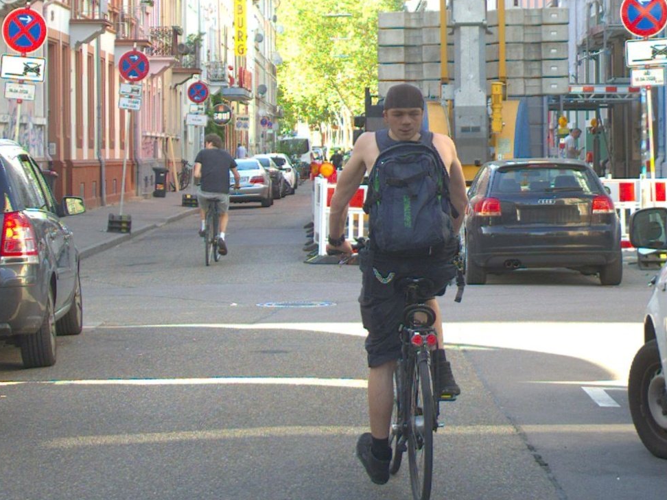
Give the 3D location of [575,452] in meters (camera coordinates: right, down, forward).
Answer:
(1.23, 1.02, 11.93)

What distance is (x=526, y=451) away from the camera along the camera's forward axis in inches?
463

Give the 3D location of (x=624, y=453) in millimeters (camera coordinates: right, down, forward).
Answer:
(1461, 1015, 11849)

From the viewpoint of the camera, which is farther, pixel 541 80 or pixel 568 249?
pixel 541 80

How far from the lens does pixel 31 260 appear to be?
16.0 m

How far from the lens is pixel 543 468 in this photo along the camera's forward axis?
1131cm

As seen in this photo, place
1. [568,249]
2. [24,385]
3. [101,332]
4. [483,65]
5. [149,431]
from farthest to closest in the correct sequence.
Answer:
1. [483,65]
2. [568,249]
3. [101,332]
4. [24,385]
5. [149,431]

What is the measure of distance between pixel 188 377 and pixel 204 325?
4394 mm

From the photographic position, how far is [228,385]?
14954 mm

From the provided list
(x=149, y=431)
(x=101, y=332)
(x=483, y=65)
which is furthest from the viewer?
(x=483, y=65)

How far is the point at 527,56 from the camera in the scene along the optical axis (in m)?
39.0

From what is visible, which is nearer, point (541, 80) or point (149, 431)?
point (149, 431)

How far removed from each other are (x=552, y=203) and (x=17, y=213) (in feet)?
35.3

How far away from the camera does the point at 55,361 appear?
16601mm

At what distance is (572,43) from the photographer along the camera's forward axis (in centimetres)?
3908

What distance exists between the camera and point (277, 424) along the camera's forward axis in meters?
12.8

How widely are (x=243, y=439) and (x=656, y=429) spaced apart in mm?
2130

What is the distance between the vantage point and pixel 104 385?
15.3 m

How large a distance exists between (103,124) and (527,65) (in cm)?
1966

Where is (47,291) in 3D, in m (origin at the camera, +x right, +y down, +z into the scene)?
(-1.94, 0.28, 16.01)

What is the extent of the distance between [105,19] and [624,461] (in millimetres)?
43346

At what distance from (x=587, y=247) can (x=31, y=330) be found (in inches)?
432
